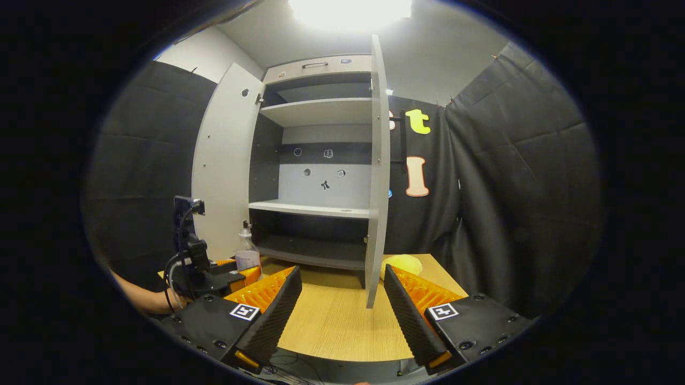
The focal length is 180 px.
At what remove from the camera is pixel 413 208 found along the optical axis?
1041mm

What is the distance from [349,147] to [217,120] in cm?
57.7

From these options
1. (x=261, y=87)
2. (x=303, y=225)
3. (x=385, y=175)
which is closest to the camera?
(x=385, y=175)

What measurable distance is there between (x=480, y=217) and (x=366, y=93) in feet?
3.160

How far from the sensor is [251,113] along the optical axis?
1.665 feet

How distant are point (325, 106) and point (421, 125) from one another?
2.892 ft

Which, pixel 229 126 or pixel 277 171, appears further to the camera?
pixel 277 171

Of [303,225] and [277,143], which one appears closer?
[277,143]

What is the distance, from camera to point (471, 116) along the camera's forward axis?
2.479 feet

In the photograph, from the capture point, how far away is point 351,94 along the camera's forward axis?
0.670 m

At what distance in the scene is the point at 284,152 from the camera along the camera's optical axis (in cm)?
80.7

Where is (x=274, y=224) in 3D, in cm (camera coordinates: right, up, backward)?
(-37.7, -17.5, -88.1)

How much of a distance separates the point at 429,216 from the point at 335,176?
0.701 metres

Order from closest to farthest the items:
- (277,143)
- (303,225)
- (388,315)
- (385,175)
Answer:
(385,175) → (388,315) → (277,143) → (303,225)

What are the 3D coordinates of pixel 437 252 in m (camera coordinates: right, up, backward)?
(0.659, -0.450, -1.024)

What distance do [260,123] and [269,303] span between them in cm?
71.2

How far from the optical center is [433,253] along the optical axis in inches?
40.45

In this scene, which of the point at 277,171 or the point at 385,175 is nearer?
the point at 385,175

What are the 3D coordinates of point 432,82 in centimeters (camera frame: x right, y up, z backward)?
(77.5, 112.9, -104.0)

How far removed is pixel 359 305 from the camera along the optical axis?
45.7 cm

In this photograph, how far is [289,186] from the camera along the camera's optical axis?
825 mm

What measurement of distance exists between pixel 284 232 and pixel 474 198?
1147mm

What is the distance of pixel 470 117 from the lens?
77.5 cm
